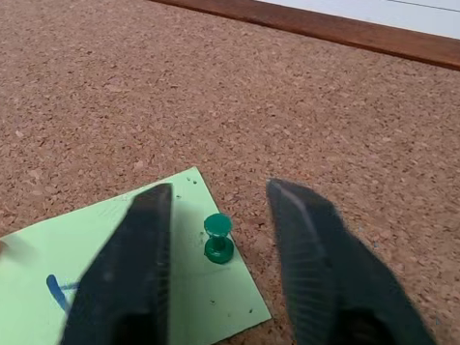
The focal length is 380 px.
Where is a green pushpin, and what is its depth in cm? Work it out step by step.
Position in the image: (217, 224)
Opposite edges: (218, 213), (219, 263)
Apparent size = sqrt((219 - 218)^2 + (263 - 213)^2) = 50 px
Physical size: about 1.3 cm
Depth = focal length * physical size / apparent size = 380 * 1.3 / 50 = 9.9 cm
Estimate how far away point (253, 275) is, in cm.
9.2
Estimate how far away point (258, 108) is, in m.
0.13
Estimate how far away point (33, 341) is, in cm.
8.8
